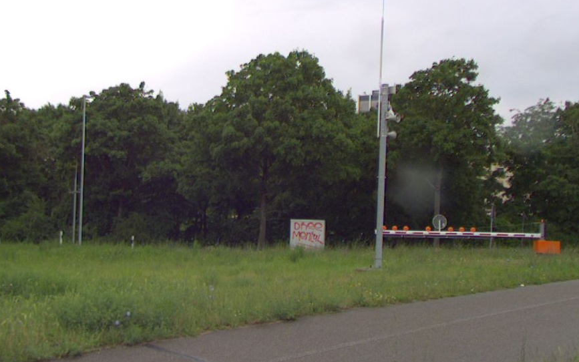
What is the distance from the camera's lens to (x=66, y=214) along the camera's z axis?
5091 centimetres

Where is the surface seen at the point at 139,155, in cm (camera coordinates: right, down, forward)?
(-1245, -207, 5432)

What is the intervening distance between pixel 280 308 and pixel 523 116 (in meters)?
55.9

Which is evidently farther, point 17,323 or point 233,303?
point 233,303

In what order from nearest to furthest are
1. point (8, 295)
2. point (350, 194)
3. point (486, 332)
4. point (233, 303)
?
point (8, 295)
point (486, 332)
point (233, 303)
point (350, 194)

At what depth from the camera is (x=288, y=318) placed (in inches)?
339

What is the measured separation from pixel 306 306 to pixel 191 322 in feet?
7.12

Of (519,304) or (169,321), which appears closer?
(169,321)

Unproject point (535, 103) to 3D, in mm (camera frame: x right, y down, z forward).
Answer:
(20190, -6104, 61078)

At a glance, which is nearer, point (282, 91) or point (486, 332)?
point (486, 332)

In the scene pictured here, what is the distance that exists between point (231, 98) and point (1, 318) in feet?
130

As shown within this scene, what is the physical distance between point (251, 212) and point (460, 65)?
2519 cm

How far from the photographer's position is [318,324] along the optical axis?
8207 mm

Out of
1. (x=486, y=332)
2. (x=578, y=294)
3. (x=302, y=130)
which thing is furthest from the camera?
(x=302, y=130)

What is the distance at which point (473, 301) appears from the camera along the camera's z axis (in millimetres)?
11468

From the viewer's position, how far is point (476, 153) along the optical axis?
44.2 metres

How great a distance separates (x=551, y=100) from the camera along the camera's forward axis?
2370 inches

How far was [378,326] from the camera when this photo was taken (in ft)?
27.9

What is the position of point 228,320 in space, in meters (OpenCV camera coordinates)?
(-0.74, 1.62, 7.97)

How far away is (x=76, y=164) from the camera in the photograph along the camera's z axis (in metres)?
48.7

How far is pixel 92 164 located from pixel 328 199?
17851 millimetres

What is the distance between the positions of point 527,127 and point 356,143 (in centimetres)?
1448

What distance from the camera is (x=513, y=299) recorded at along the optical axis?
12.2 meters
